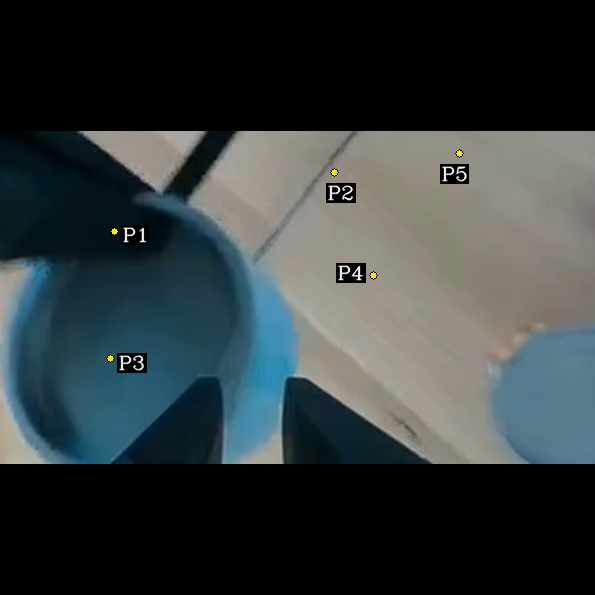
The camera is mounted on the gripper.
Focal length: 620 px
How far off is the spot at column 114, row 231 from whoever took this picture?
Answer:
136mm
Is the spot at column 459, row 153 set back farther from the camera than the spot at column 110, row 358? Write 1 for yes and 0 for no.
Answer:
1
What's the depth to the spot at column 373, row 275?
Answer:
333mm
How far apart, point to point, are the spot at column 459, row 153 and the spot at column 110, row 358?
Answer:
234mm
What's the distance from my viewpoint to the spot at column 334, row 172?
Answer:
337mm
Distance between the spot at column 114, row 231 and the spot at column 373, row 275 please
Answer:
212mm
